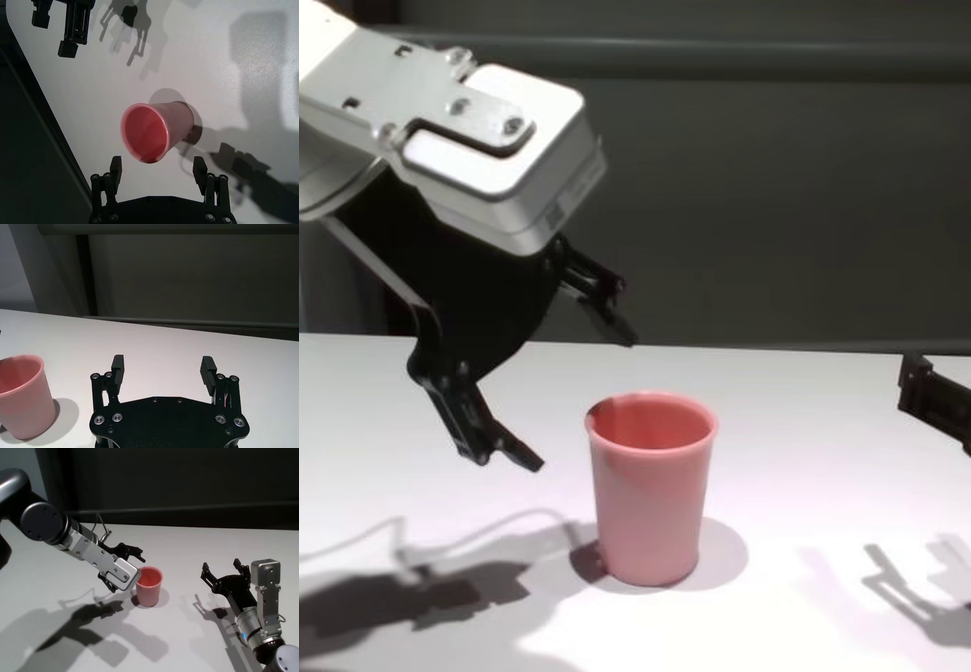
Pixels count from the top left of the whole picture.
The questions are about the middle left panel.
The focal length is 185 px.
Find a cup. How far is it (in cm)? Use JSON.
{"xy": [21, 396], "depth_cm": 18.7}
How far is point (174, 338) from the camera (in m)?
0.425
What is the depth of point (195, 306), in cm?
93.4
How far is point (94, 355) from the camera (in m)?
0.369
